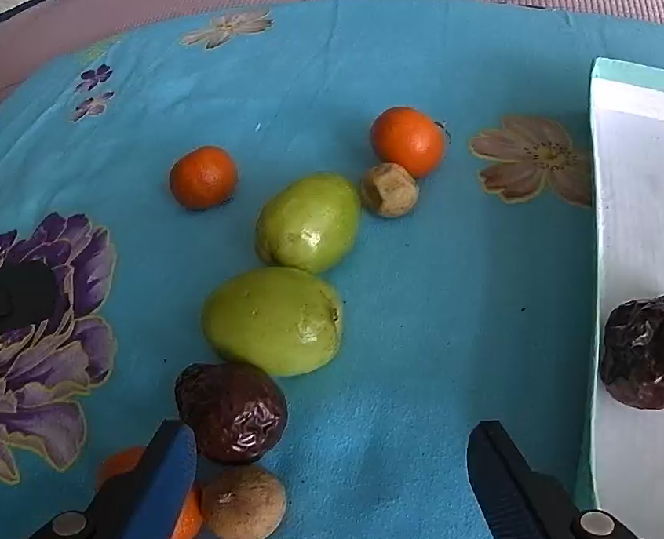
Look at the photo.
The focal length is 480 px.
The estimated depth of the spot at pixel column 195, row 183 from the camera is 9.0 inches.
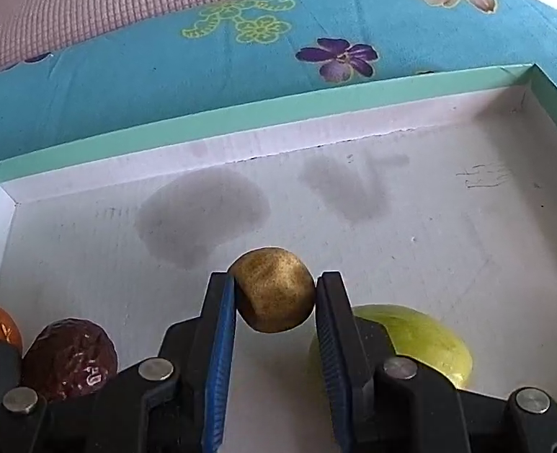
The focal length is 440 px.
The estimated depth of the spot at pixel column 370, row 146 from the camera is 8.0 inches.
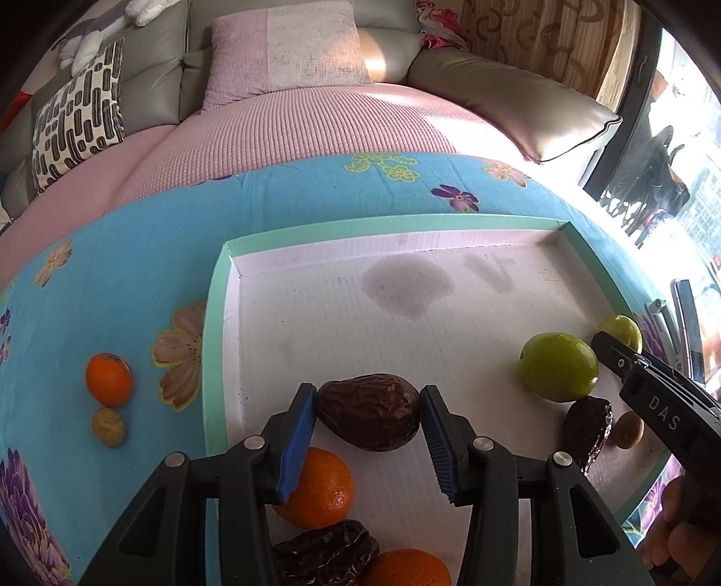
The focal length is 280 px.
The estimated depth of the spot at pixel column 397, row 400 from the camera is 4.1 inches.
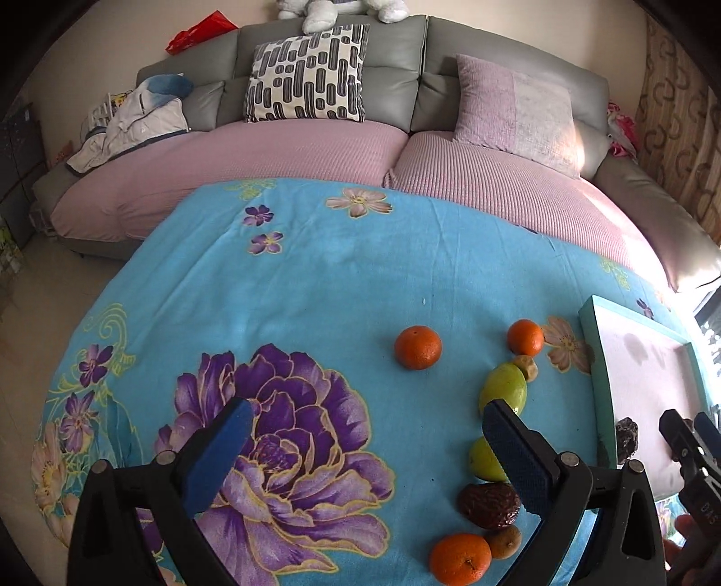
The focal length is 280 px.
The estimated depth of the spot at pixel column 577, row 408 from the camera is 7.5 inches.
